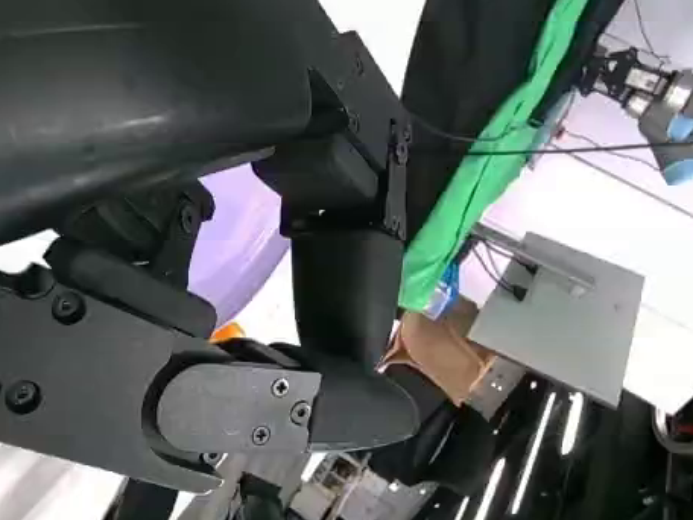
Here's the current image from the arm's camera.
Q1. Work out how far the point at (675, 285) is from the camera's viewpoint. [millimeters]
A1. Roughly 2217 millimeters from the viewpoint.

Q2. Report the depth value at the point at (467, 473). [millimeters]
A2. Roughly 2352 millimeters.

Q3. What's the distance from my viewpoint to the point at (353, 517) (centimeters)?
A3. About 609.5 centimeters.

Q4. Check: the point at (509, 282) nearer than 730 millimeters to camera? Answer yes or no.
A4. no

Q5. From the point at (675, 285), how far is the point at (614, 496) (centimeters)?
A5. Estimated: 297.8 centimeters.

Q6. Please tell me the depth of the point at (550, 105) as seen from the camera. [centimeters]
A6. Roughly 121.2 centimeters from the viewpoint.

